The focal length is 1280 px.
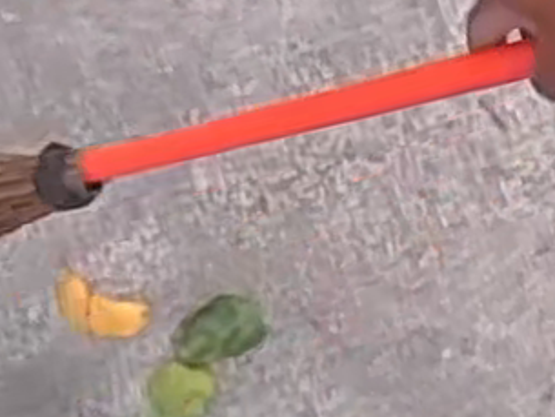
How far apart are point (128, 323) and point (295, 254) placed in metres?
0.187

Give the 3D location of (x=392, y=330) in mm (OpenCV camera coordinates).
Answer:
(118, 125, 1316)

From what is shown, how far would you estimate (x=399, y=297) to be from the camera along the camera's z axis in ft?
4.353

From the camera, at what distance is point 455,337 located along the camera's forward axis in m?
1.305

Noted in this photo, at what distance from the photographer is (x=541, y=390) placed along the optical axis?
1.278 meters

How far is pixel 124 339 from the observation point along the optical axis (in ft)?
4.387

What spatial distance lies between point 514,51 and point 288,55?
818mm

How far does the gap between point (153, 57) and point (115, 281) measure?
263 mm

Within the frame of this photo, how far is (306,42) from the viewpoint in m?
1.438

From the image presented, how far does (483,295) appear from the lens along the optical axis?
131.7cm

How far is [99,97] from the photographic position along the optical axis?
4.694 feet

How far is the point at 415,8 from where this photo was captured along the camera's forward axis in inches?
56.22

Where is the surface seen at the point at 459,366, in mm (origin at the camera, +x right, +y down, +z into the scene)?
(185, 160, 1296)

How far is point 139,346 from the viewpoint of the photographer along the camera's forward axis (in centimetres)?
133.3

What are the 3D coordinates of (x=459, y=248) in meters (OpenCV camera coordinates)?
(0.191, 0.042, 1.335)
